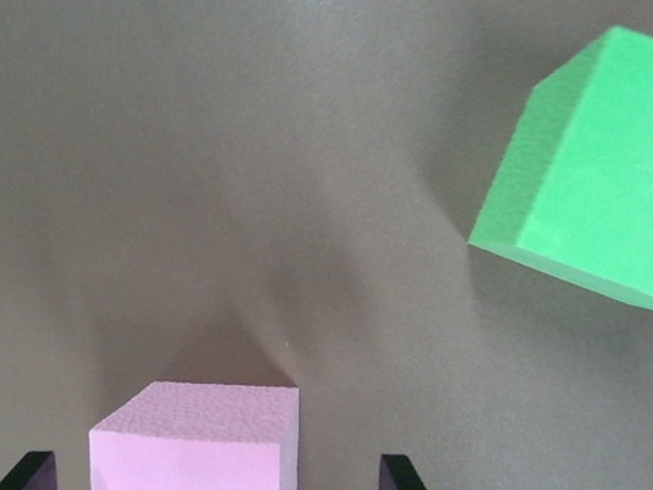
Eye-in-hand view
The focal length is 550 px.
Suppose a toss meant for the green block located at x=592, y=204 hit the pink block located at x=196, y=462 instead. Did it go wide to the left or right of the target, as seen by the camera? left
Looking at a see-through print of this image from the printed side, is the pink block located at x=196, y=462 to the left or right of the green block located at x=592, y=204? left
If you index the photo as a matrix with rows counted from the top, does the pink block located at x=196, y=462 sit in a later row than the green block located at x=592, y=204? yes
